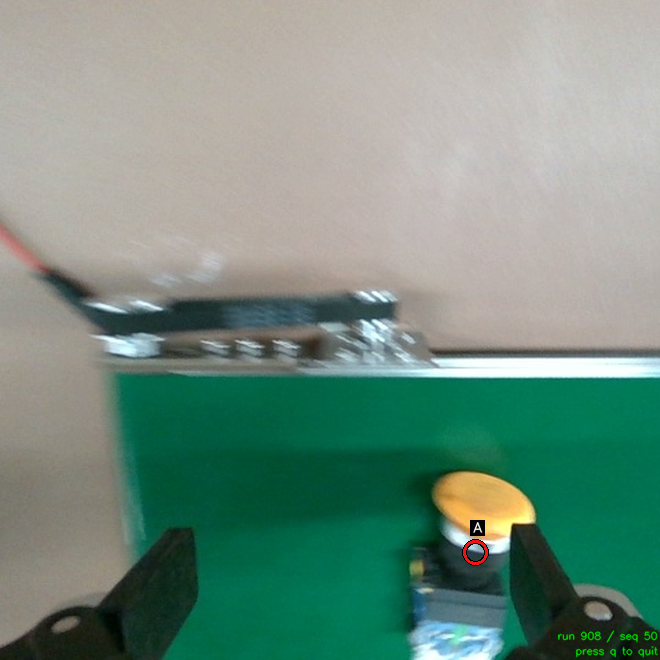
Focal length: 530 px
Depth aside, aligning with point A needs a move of 1.8 in to the right and 1.3 in down.
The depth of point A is 8.7 in.
